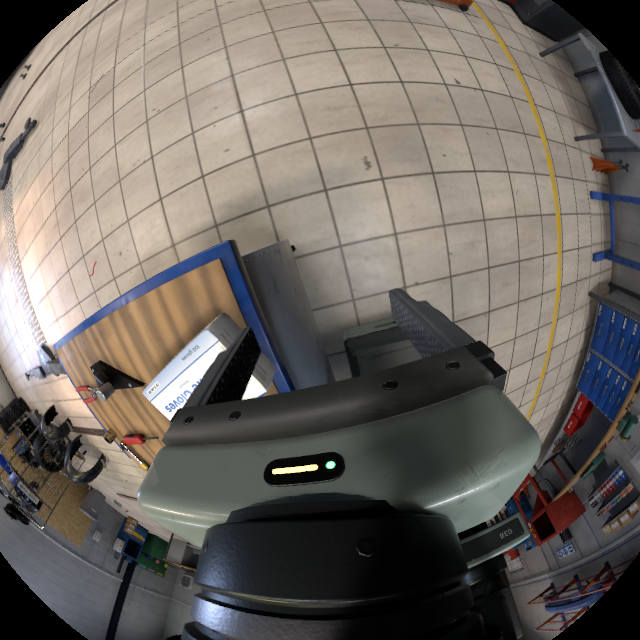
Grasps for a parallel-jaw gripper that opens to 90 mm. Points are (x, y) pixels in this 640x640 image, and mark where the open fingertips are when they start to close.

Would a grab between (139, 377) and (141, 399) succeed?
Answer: No

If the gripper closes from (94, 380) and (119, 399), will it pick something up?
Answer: Yes

